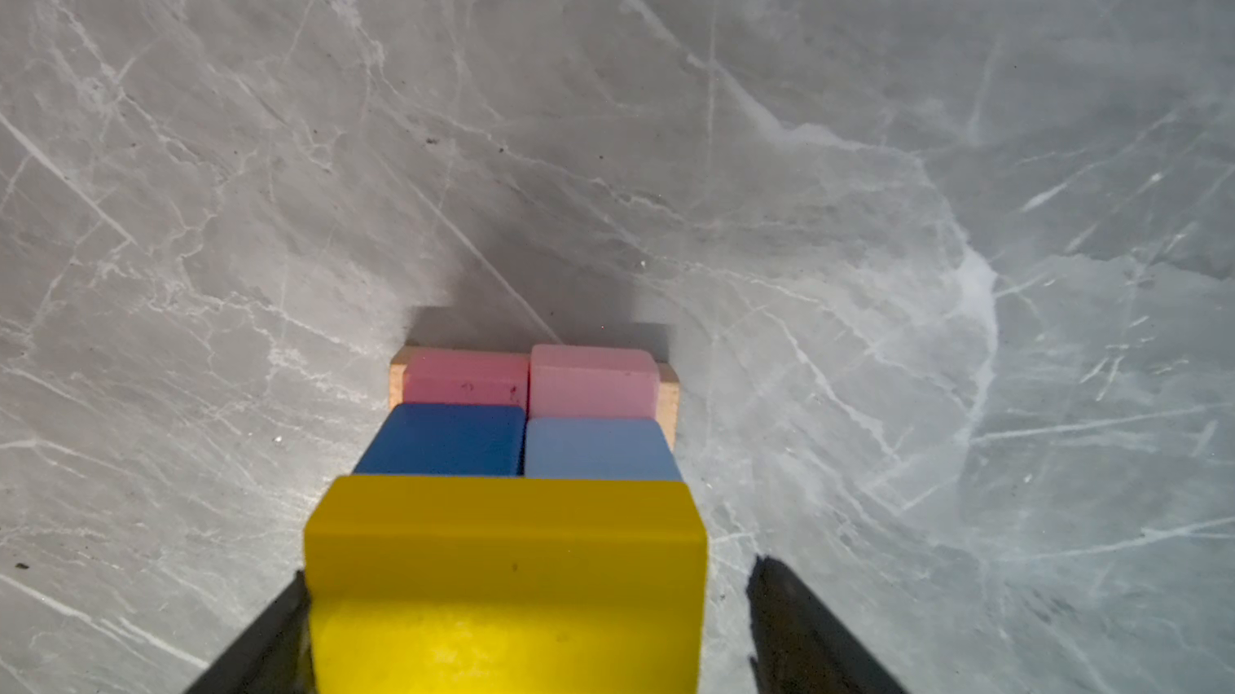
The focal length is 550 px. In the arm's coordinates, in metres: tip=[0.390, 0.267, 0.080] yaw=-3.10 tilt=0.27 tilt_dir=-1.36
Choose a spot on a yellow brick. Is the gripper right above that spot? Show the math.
Yellow brick: pixel (503, 590)
Where the gripper would land: (538, 590)
Offset right in the image ≈ -0.005 m
Offset up in the image ≈ 0.008 m
Image right, in the arm's axes = (cos(yaw), sin(yaw)) = (cos(-3.10), sin(-3.10)) = (-0.999, -0.042)
Image up, in the arm's axes = (-sin(yaw), cos(yaw)) = (0.042, -0.999)
Move = offset right × image right + offset up × image up = -0.005 × (-0.999, -0.042) + 0.008 × (0.042, -0.999) = (0.005, -0.008) m
Goal = tip + move = (0.390, 0.267) + (0.005, -0.008) = (0.395, 0.259) m
Distance to move = √(0.005² + (-0.008)²) = 0.009 m
Lined up (within 0.02 m)? 0.009 < 0.02, so yes
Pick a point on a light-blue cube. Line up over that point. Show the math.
Light-blue cube: pixel (599, 447)
Where the gripper would land: (538, 590)
Offset right in the image ≈ 0.012 m
Offset up in the image ≈ 0.014 m
Image right, in the arm's axes = (cos(yaw), sin(yaw)) = (cos(-3.10), sin(-3.10)) = (-0.999, -0.042)
Image up, in the arm's axes = (-sin(yaw), cos(yaw)) = (0.042, -0.999)
Move = offset right × image right + offset up × image up = 0.012 × (-0.999, -0.042) + 0.014 × (0.042, -0.999) = (-0.011, -0.014) m
Goal = tip + move = (0.390, 0.267) + (-0.011, -0.014) = (0.379, 0.253) m
Distance to move = √((-0.011)² + (-0.014)²) = 0.018 m
Lined up before the move (within 0.02 m)? 0.018 < 0.02, so yes
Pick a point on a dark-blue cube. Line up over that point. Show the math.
Dark-blue cube: pixel (445, 441)
Where the gripper would land: (538, 590)
Offset right in the image ≈ -0.019 m
Offset up in the image ≈ 0.016 m
Image right, in the arm's axes = (cos(yaw), sin(yaw)) = (cos(-3.10), sin(-3.10)) = (-0.999, -0.042)
Image up, in the arm's axes = (-sin(yaw), cos(yaw)) = (0.042, -0.999)
Move = offset right × image right + offset up × image up = -0.019 × (-0.999, -0.042) + 0.016 × (0.042, -0.999) = (0.020, -0.015) m
Goal = tip + move = (0.390, 0.267) + (0.020, -0.015) = (0.410, 0.252) m
Distance to move = √(0.020² + (-0.015)²) = 0.025 m
Lined up before the move (within 0.02 m)? 0.025 ≥ 0.02, so no
